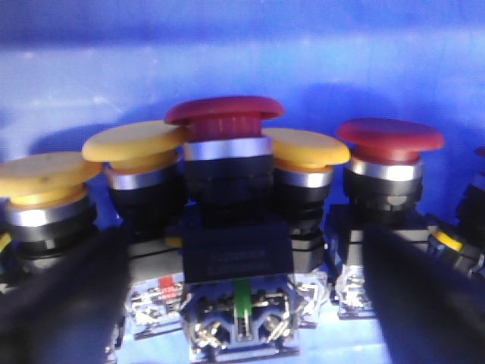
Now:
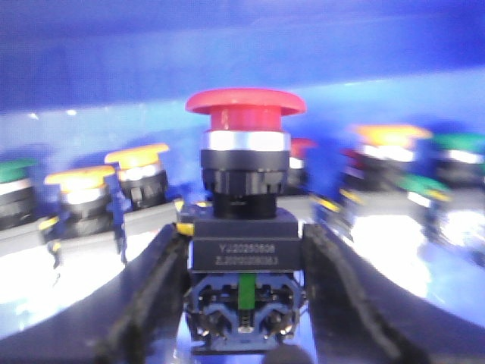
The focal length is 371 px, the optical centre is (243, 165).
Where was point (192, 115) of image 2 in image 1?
[232, 72]
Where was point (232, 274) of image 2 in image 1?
moved
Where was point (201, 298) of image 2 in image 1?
moved
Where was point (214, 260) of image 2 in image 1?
moved
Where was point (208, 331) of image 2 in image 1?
moved
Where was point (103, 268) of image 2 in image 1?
hidden
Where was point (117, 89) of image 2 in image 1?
[106, 19]
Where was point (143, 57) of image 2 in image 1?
out of view
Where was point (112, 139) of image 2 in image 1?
[100, 106]
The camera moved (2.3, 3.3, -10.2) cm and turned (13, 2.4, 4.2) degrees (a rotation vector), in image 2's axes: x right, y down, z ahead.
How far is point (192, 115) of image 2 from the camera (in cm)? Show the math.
Same point in image 1: (232, 72)
Lens distortion: small
With the camera's turn undone = (232, 72) rotated by (-13, -2.4, -4.2) degrees = (213, 159)
Shift in y = 159 - 115 = 44 px
Pixels from centre = 159 - 165 = -6 px
Depth = (focal length * move down - pixels from centre * move ahead) / shift = (371 * 3.3 - (-6) * (-10.2)) / 44 = (1224.3 - 61.2) / 44 = 1163.1 / 44 = 26.4 cm
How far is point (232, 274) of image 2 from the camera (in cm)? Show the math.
Same point in image 1: it moved, so can't triangulate
Depth: about 10.8 cm
